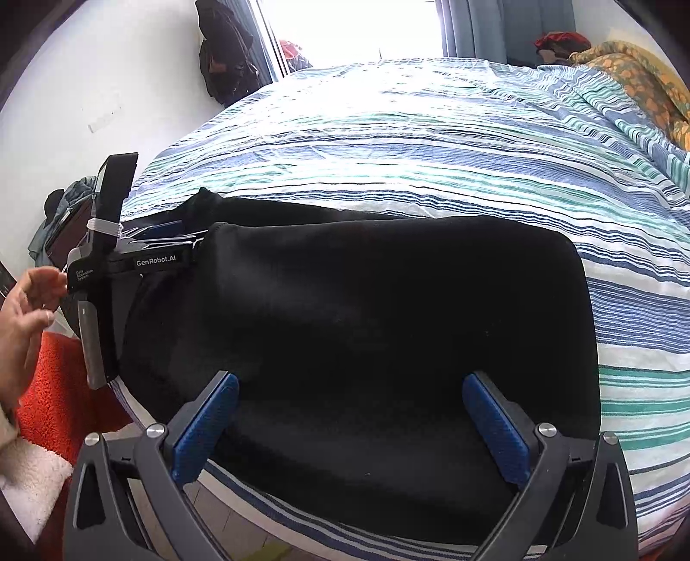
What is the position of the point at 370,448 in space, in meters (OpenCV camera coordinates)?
(0.010, 0.068, 0.105)

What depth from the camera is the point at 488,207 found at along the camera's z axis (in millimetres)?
187

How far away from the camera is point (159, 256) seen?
0.555ft

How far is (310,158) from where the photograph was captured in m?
0.319

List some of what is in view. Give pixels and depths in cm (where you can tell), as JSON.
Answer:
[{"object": "orange rug", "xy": [60, 396]}, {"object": "black pants", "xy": [367, 327], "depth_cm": 12.8}]

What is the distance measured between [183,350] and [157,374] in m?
0.033

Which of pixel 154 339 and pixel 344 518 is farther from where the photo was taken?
pixel 154 339

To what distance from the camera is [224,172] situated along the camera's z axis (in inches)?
14.41

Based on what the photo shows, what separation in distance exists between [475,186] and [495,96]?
54.9 cm

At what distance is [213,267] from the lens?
16.6 cm

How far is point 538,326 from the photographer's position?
0.355ft

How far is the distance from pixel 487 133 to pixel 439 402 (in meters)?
0.369

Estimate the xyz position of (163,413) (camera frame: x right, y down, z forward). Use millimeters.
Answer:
(-126, 80, 136)

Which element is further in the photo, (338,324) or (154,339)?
(154,339)

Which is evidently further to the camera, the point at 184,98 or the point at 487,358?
the point at 184,98

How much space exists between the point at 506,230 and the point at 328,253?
104 millimetres

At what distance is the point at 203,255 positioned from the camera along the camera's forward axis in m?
0.179

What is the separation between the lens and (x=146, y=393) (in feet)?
0.483
